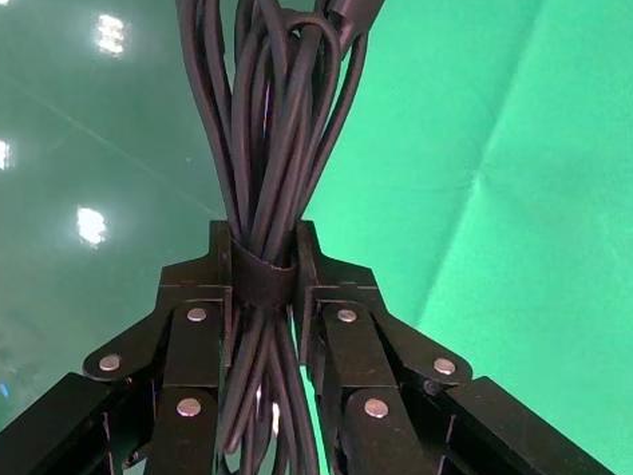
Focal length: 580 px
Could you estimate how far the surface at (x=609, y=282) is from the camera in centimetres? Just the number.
27.3
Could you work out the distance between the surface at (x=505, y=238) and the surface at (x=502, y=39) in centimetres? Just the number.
9.3
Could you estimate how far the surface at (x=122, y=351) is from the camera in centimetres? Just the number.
10.9
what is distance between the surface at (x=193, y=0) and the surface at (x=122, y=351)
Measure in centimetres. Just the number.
8.5
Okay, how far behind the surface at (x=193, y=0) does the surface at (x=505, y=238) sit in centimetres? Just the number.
16.0
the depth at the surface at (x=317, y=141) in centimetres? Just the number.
14.4
